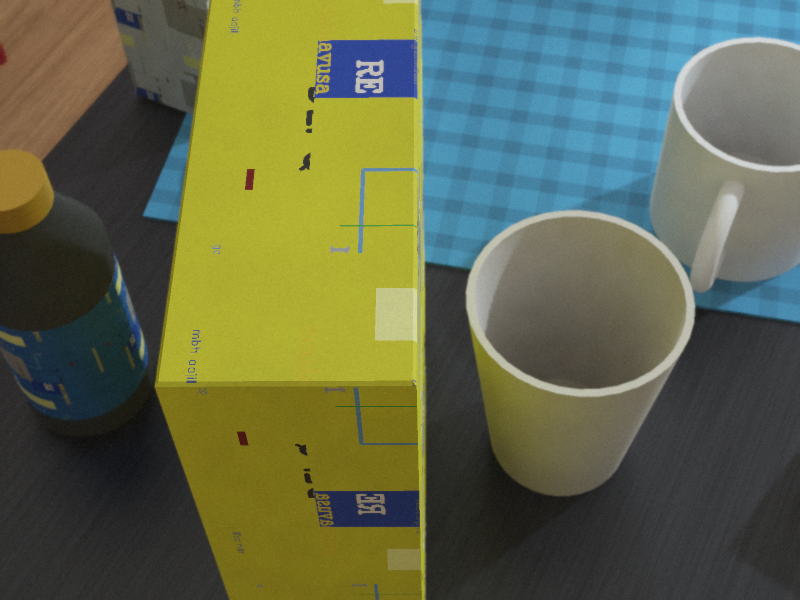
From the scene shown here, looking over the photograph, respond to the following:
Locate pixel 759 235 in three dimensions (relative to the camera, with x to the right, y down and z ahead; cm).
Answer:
(16.4, -2.9, 57.6)

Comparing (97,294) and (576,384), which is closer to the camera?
(97,294)

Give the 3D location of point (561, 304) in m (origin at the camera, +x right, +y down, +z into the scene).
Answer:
(0.069, 0.002, 0.537)

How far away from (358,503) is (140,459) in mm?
279

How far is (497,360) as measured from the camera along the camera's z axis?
0.461 metres

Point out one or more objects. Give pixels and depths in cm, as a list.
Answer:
- cup (575, 335): 55.0 cm

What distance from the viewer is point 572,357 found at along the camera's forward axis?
56.1 centimetres

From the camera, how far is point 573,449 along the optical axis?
0.496m

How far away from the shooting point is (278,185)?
0.946 feet

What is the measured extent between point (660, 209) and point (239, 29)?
0.335 m

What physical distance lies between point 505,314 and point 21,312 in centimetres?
19.4

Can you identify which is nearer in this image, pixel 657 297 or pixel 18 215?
pixel 18 215

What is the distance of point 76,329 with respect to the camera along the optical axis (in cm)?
50.4

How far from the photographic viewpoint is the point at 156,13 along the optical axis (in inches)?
24.50

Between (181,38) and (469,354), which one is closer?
(469,354)

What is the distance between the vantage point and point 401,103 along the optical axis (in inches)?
11.90

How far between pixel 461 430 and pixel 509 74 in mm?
222

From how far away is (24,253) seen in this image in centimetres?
47.6
